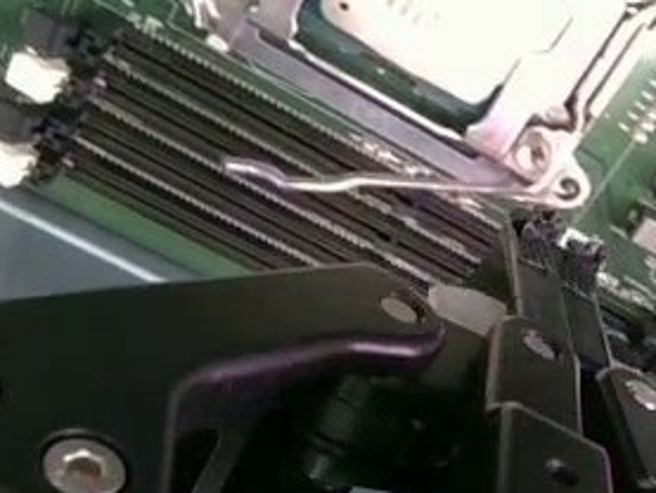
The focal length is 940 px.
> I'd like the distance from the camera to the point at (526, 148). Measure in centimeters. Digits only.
19.8
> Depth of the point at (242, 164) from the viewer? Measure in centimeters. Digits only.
21.2
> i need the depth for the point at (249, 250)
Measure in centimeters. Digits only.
22.1
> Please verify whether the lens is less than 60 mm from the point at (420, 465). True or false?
false
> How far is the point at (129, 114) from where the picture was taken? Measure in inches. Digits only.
8.2
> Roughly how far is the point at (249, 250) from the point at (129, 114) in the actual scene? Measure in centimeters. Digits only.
3.9
